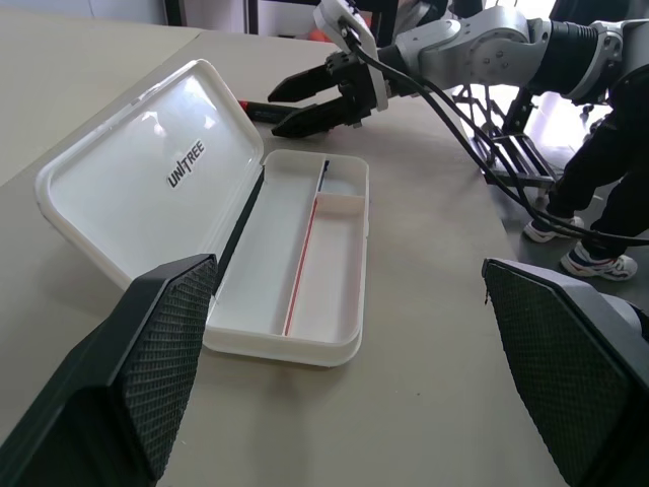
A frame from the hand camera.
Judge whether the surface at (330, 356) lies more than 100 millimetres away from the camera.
yes
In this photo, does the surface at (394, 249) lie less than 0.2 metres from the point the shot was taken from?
no
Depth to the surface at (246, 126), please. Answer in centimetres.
around 30.5 centimetres
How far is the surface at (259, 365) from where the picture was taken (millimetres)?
around 201 millimetres
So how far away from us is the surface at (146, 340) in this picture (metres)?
around 0.065 metres
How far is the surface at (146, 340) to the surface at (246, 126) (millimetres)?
around 266 millimetres
